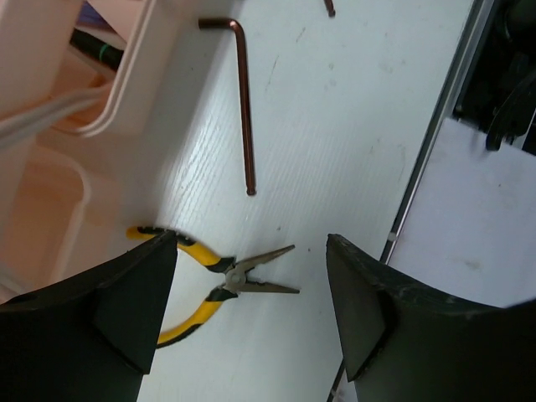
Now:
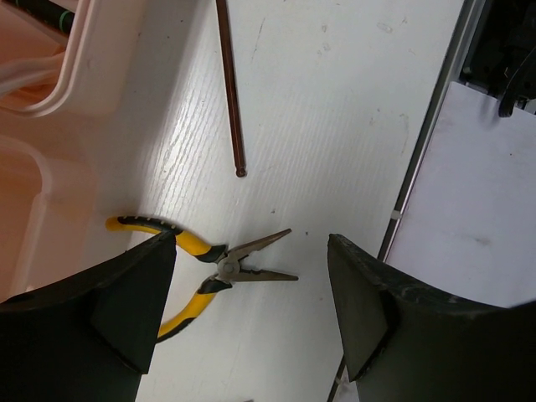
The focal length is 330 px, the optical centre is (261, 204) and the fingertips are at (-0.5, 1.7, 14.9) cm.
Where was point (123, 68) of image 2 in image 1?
[152, 94]
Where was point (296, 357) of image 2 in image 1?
[295, 367]
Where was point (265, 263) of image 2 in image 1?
[270, 276]
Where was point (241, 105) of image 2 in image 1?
[254, 131]
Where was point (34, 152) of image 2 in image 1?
[78, 167]
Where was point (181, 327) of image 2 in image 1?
[188, 332]
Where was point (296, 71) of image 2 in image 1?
[305, 103]
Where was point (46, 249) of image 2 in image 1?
[78, 252]
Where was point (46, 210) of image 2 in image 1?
[83, 219]
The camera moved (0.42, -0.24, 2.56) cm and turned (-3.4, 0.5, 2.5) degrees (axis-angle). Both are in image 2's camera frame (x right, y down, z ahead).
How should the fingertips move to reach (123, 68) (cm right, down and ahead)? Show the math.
In image 1: (152, 94)
Lens distortion: small, but the point shifts too little to triangulate reliably
Depth ≈ 24.4 cm
Right of the camera ≈ -10.3 cm
Down from the camera ≈ -10.2 cm
Offset = (right, down, depth) - fingertips = (-10.3, -10.2, 24.4) - (-0.5, 1.7, 14.9) = (-9.8, -11.9, 9.5) cm
Between the fingers? no
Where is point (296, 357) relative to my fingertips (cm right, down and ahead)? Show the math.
In image 1: (295, 367)
Lens distortion: small
With the camera's turn undone = (295, 367) rotated by (3.4, -0.5, -2.5) degrees = (298, 342)
Parallax in y = 342 - 357 = -15 px
Pixels from centre = 342 - 204 = 138 px
Depth = (focal length · move down - pixels from centre · move ahead) / parallax = (330 · (-0.24) - 138 · 2.56) / (-15) = (-79.2 - 353.28) / (-15) = -432.48 / (-15) = 28.8 cm
Right of the camera ≈ 3.1 cm
Down from the camera ≈ 13.5 cm
Offset = (right, down, depth) - fingertips = (3.1, 13.5, 28.8) - (-0.5, 1.7, 14.9) = (3.6, 11.8, 13.9) cm
Between the fingers? no
